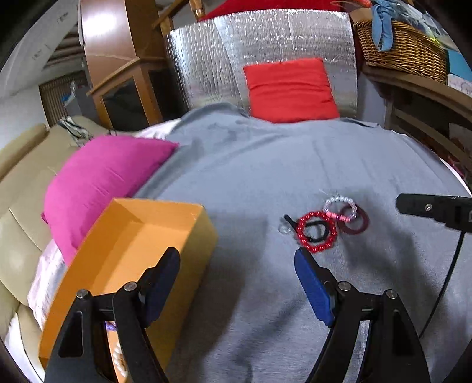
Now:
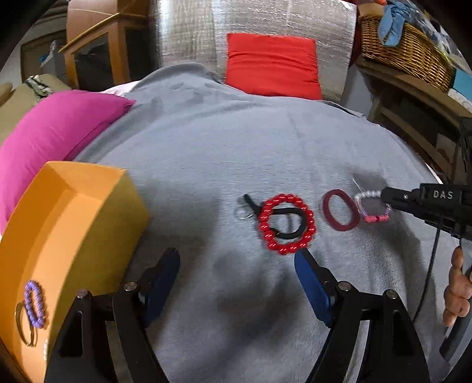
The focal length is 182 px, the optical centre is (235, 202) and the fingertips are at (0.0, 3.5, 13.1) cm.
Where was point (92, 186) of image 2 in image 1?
[166, 218]
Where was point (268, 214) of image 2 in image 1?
[302, 227]
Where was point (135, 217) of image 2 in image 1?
[209, 239]
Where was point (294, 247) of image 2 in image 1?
[322, 248]
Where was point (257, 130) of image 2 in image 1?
[287, 159]
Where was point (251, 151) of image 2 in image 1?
[285, 178]
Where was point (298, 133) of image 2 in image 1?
[321, 158]
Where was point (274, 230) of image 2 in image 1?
[307, 238]
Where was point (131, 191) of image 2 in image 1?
[207, 222]
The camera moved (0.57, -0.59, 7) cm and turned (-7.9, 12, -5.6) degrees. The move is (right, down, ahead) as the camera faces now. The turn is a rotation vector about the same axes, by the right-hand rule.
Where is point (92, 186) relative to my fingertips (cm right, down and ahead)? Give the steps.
In image 1: (166, 218)
Lens distortion: too large to triangulate
Depth by eye ≈ 16.0 cm
Right of the camera ≈ -16.4 cm
Down from the camera ≈ -1.8 cm
From the fingertips = (right, down, depth) − fingertips = (-16.4, -1.8, 16.0) − (0.0, 3.5, 13.1) = (-16.4, -5.3, 2.9) cm
Would the fingertips close on that exact spot? no
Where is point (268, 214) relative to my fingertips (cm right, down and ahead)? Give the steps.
In image 1: (302, 227)
Lens distortion: small
Without the rotation = (302, 227) rotated by (7.9, -12, 5.6) degrees = (259, 205)
Disparity in x = 259 − 268 = -9 px, too small to triangulate
Depth by eye ≈ 16.5 cm
Right of the camera = (x − centre x) × depth / focal length = (268 − 235) × 16.5 / 182 = 3.0 cm
Down from the camera = (y − centre y) × depth / focal length = (214 − 202) × 16.5 / 182 = 1.1 cm
From the fingertips = (right, down, depth) − fingertips = (3.0, 1.1, 16.5) − (0.0, 3.5, 13.1) = (3.0, -2.4, 3.4) cm
Would the fingertips close on that exact spot? no
